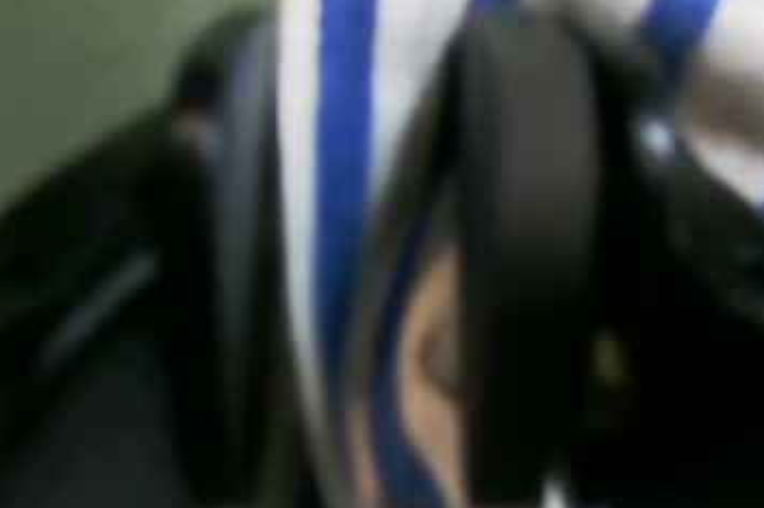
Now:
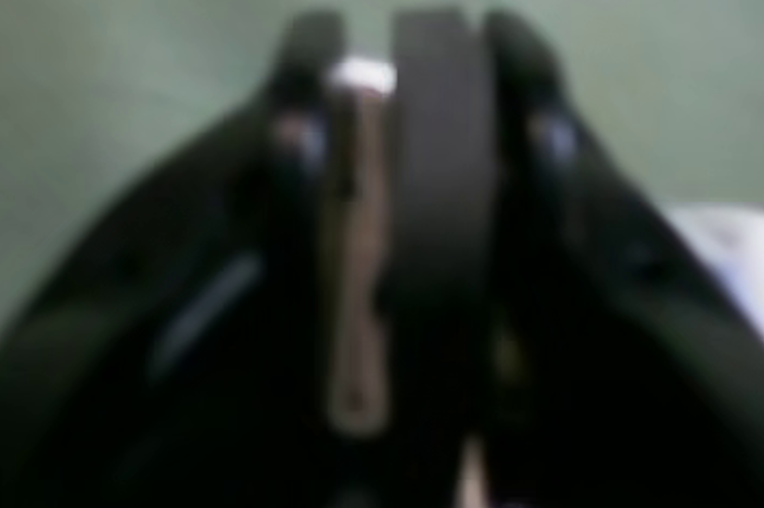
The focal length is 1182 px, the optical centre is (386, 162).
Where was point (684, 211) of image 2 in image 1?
out of view
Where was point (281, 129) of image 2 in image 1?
on the gripper
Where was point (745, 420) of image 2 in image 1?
on the gripper
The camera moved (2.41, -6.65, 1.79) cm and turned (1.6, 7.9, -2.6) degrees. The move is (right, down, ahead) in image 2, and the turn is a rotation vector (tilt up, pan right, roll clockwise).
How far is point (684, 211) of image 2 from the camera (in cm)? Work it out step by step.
Same point in image 1: out of view, so can't triangulate
Estimated depth ~ 16.6 cm
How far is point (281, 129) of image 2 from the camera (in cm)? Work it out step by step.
Same point in image 1: it moves with the camera, so can't triangulate
Estimated depth ~ 10.1 cm
